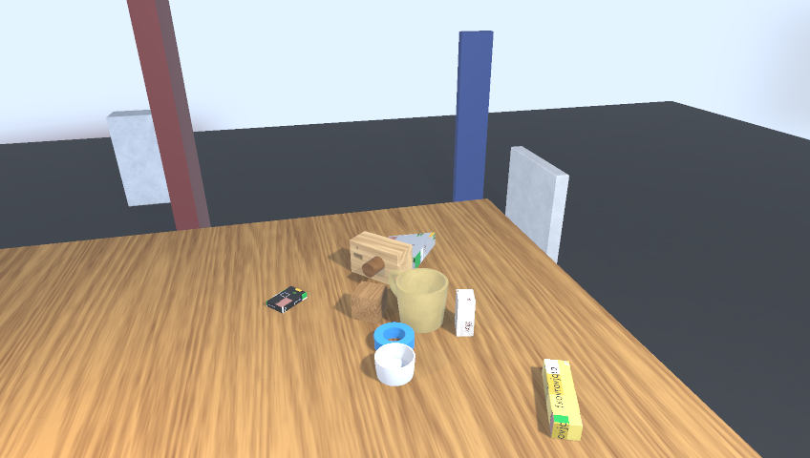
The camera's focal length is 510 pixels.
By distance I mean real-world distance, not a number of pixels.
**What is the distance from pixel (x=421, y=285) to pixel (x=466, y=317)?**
0.097 metres

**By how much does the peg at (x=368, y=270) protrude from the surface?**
0.029 metres

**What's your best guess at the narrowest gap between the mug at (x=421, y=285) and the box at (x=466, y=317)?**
0.012 metres

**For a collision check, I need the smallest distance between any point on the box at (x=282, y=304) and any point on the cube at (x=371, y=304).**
0.094 metres

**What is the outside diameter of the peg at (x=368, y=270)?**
0.026 metres

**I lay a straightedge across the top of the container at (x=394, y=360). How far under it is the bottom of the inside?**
0.024 metres

